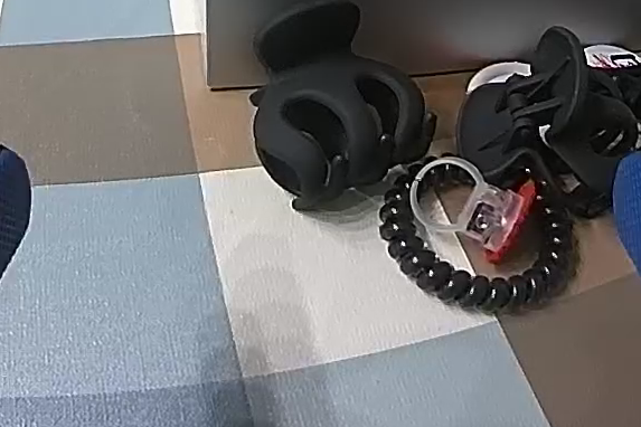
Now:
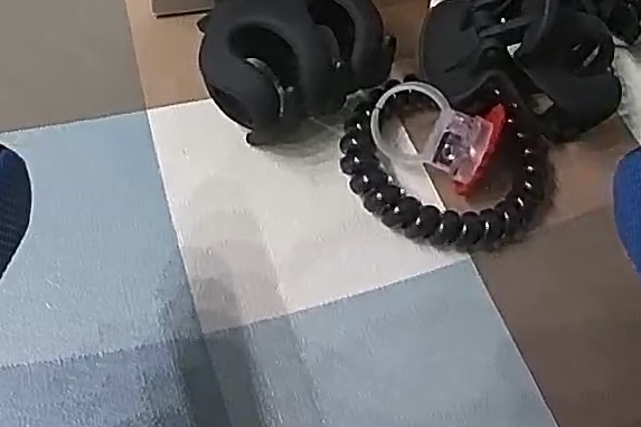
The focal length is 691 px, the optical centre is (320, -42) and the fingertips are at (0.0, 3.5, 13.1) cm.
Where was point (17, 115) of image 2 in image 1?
[73, 169]
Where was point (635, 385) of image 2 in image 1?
out of view
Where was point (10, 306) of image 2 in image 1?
[53, 339]
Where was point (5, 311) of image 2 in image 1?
[47, 343]
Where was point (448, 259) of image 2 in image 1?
[476, 321]
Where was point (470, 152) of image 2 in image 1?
[501, 221]
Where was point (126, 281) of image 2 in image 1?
[170, 325]
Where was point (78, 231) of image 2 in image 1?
[126, 276]
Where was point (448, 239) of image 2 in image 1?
[476, 302]
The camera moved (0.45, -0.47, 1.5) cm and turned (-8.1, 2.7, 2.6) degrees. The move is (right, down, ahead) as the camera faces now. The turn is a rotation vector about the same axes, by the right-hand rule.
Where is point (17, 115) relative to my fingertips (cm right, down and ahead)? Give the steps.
Same point in image 1: (73, 169)
Lens distortion: too large to triangulate
Depth by eye ≈ 16.6 cm
Right of the camera ≈ -8.0 cm
Down from the camera ≈ 4.1 cm
From the fingertips = (right, down, depth) - fingertips = (-8.0, 4.1, 16.6) - (0.0, 3.5, 13.1) = (-8.0, 0.6, 3.5) cm
Between the fingers? no
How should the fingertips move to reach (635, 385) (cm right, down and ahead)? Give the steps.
Same point in image 1: out of view, so can't triangulate
Depth by eye ≈ 12.2 cm
Right of the camera ≈ 7.1 cm
Down from the camera ≈ 9.6 cm
From the fingertips = (right, down, depth) - fingertips = (7.1, 9.6, 12.2) - (0.0, 3.5, 13.1) = (7.1, 6.1, -0.9) cm
Between the fingers? no
